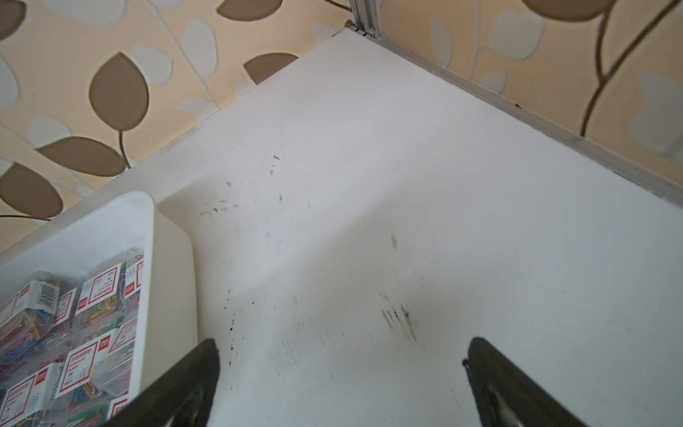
Depth-wise, the spot at pixel 406,132 exceeds the spot at pixel 558,333 by 129 millimetres.
The straight-line distance between the spot at pixel 564,366 and the spot at pixel 565,77 is 265 millimetres.
Along the camera's viewing axis, the spot at pixel 43,12 is 315 millimetres out.
